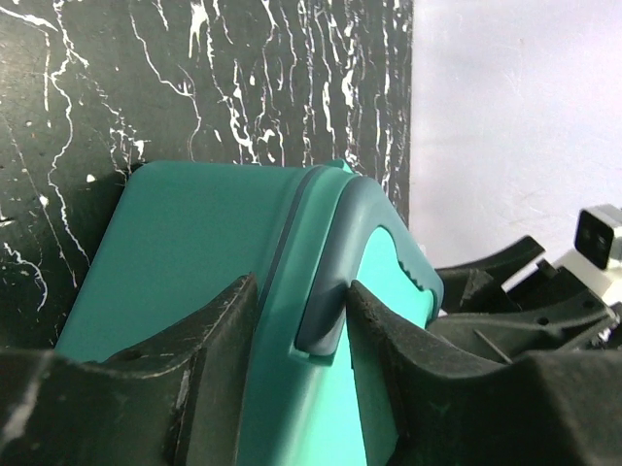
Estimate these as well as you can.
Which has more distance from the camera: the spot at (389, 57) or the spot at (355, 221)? The spot at (389, 57)
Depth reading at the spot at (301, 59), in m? 0.358 metres
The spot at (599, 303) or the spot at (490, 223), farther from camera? The spot at (490, 223)
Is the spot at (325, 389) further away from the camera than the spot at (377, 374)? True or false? True
